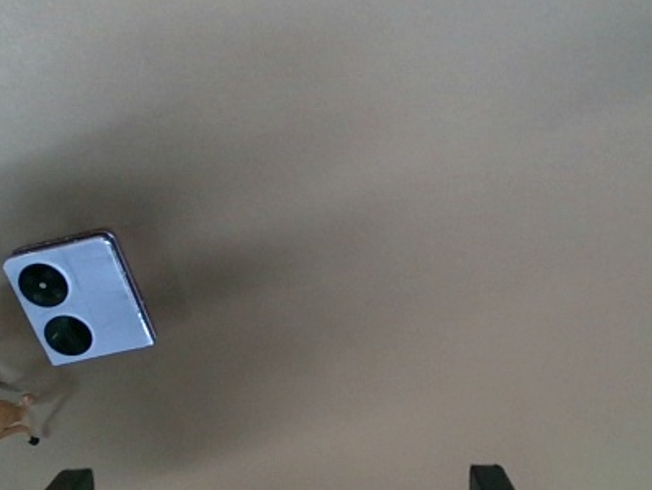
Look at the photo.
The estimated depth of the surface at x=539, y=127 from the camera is 37.6 centimeters.
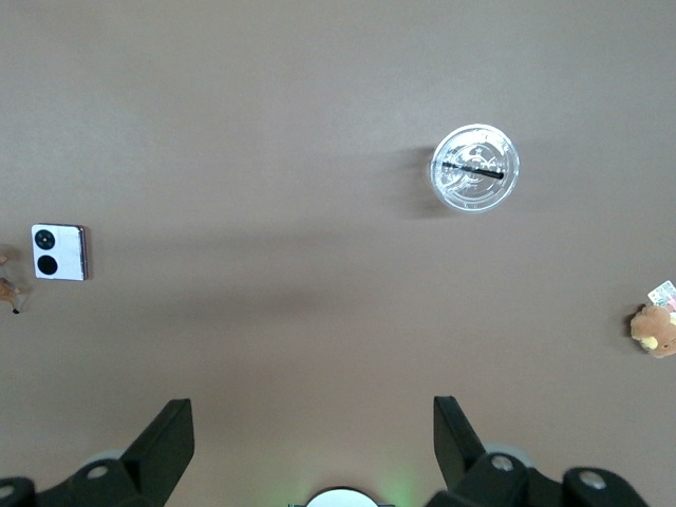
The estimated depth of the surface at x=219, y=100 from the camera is 58.3 centimeters.
